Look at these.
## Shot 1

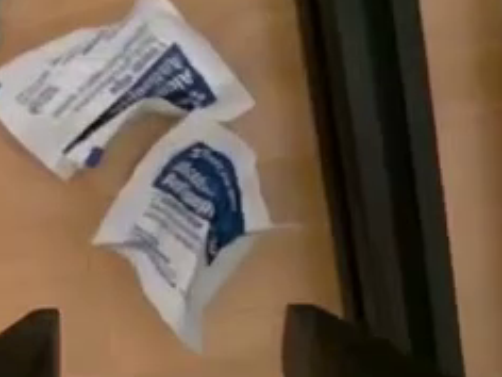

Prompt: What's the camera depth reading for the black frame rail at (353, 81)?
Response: Maybe 177 mm.

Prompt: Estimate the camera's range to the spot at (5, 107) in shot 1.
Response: The depth is 162 mm.

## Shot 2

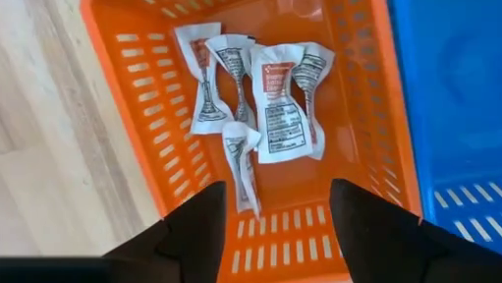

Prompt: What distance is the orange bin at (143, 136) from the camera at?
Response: 141 mm or so.

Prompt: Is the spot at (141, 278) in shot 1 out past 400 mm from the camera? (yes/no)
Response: no

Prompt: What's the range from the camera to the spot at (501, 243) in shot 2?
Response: About 142 mm from the camera.

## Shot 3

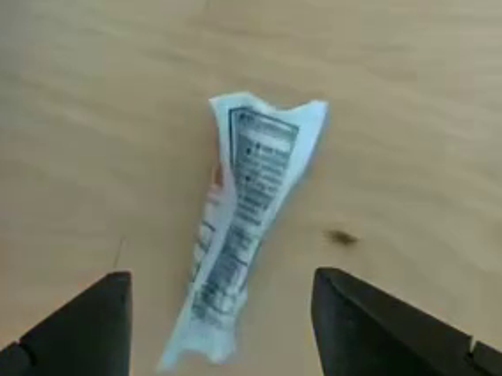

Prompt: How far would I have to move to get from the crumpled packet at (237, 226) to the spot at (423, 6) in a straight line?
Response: About 54 mm apart.

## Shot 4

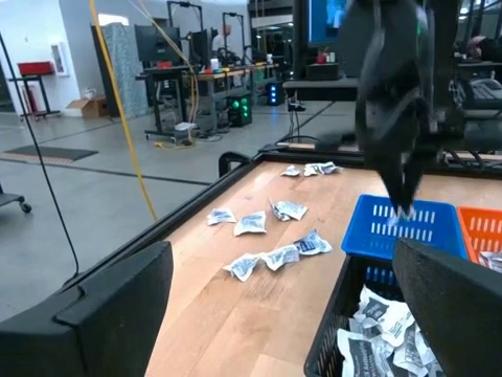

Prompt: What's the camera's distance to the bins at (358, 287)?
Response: Looks like 337 mm.

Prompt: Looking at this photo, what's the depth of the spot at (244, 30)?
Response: The depth is 4201 mm.

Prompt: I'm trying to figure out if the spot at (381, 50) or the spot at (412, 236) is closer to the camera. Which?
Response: The spot at (381, 50) is nearer the lens.

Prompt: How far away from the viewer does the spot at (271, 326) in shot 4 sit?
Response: It's roughly 332 mm from the lens.

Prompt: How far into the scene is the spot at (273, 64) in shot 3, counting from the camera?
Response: Looks like 114 mm.

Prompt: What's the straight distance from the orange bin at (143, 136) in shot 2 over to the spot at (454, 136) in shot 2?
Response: Somewhere around 160 mm.

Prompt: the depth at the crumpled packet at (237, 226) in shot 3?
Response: 119 mm.

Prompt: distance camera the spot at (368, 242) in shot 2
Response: Maybe 80 mm.

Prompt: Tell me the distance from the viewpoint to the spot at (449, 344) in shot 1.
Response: That's 199 mm.

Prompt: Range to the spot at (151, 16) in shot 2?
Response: Approximately 155 mm.

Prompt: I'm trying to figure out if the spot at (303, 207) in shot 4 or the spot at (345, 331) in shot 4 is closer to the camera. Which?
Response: Should be the spot at (345, 331) in shot 4.

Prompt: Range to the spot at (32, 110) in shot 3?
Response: The depth is 113 mm.

